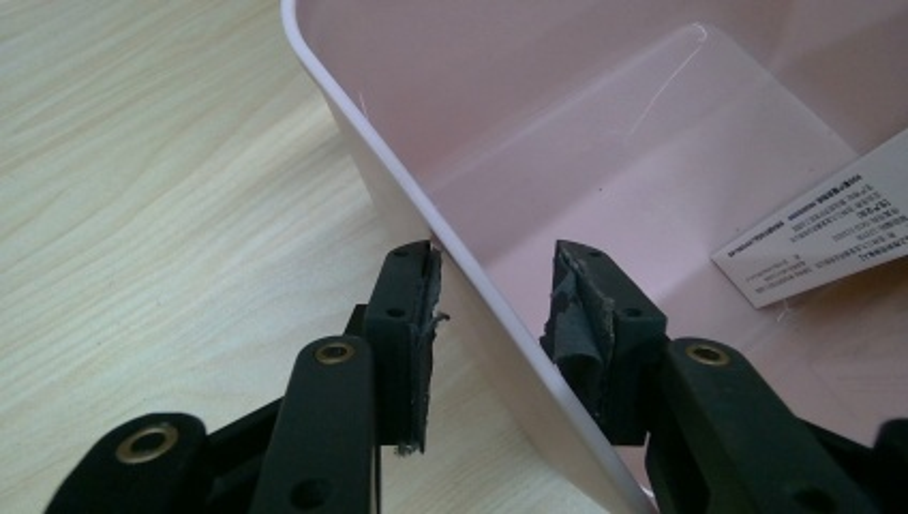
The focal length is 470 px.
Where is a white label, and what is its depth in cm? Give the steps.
Location: (836, 232)
Endpoints: (808, 192), (857, 271)
Size in the image = sqrt((857 - 808)**2 + (271 - 192)**2) = 93 px
Real size ~ 3.0 cm
Distance = focal length * real size / size in the image = 470 * 3.0 / 93 = 15.2 cm
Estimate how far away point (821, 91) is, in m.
0.218
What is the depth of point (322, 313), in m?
0.205
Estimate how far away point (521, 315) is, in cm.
20.1
